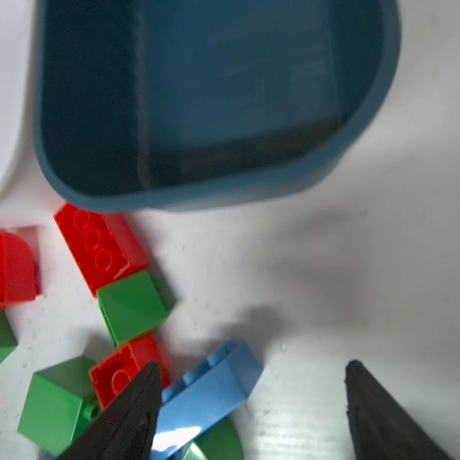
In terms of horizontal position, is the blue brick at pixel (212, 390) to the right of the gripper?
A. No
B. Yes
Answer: A
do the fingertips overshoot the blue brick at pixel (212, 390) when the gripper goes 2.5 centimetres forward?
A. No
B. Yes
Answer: B
